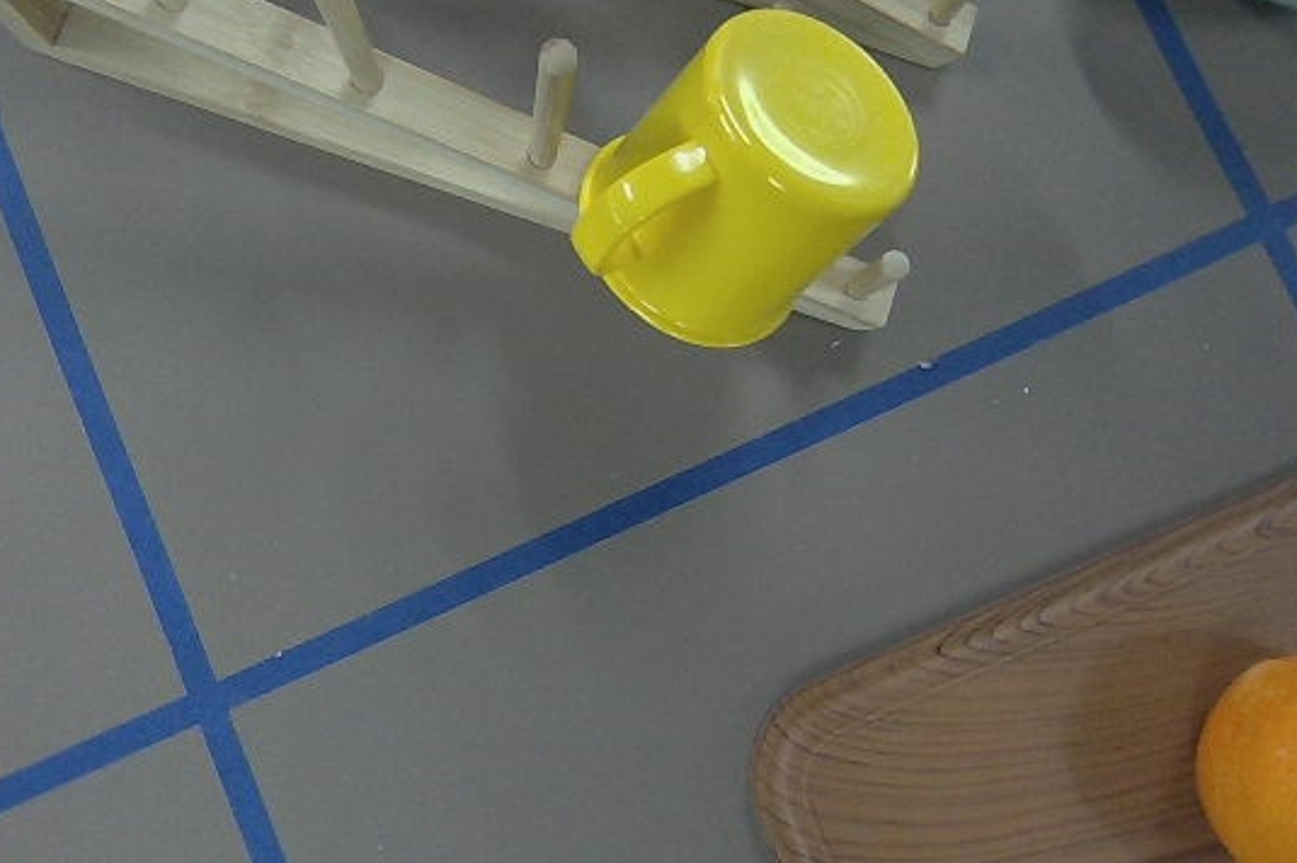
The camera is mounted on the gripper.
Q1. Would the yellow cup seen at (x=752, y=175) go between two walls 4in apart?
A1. yes

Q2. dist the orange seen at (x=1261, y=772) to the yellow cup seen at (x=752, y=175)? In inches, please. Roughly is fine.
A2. approximately 9in

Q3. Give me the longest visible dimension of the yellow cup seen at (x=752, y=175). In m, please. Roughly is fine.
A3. approximately 0.09m

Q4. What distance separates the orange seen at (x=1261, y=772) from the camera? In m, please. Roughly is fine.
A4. approximately 0.32m

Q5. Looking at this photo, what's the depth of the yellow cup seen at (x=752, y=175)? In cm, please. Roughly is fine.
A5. approximately 28cm

